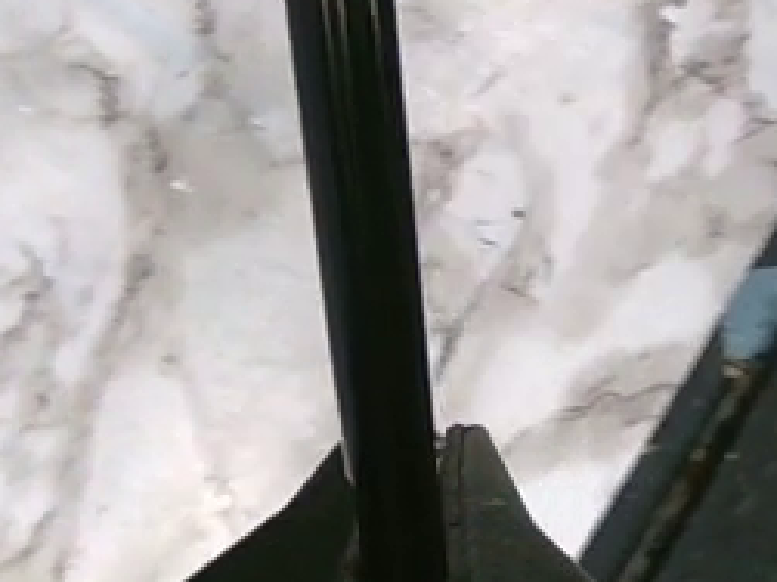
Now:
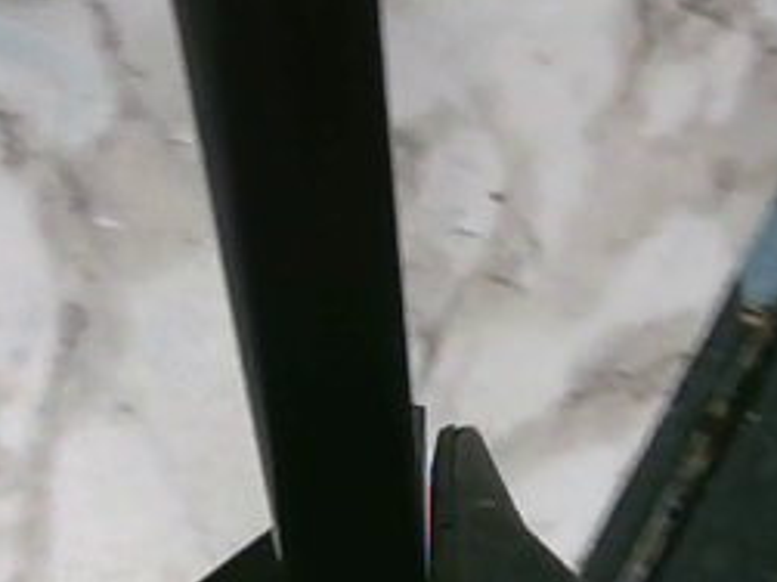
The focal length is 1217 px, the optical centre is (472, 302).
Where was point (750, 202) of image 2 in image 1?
[735, 251]
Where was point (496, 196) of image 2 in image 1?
[517, 212]
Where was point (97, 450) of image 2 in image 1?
[139, 396]
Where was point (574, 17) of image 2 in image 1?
[594, 66]
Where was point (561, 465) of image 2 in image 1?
[557, 479]
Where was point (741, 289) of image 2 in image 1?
[723, 336]
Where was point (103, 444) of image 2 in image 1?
[146, 391]
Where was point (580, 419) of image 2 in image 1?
[576, 434]
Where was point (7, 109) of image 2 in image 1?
[111, 73]
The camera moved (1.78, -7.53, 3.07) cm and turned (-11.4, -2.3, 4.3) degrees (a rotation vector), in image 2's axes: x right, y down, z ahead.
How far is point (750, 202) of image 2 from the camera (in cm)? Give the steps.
In image 1: (735, 251)
Lens distortion: small
Without the rotation = (735, 251) rotated by (11.4, 2.3, -4.3) degrees = (782, -21)
Parallax in y = -21 - 202 = -223 px
Pixels from centre = -21 - 302 = -323 px
Depth = (focal length * move down - pixels from centre * move ahead) / parallax = (1217 * (-7.53) - (-323) * 3.07) / (-223) = (-9164.01 - (-991.61)) / (-223) = -8172.4 / (-223) = 36.6 cm
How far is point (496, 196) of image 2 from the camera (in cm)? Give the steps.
In image 1: (517, 212)
Lens distortion: small
Without the rotation = (517, 212) rotated by (11.4, 2.3, -4.3) degrees = (552, -44)
Parallax in y = -44 - 196 = -240 px
Pixels from centre = -44 - 302 = -346 px
Depth = (focal length * move down - pixels from centre * move ahead) / parallax = (1217 * (-7.53) - (-346) * 3.07) / (-240) = (-9164.01 - (-1062.22)) / (-240) = -8101.79 / (-240) = 33.8 cm
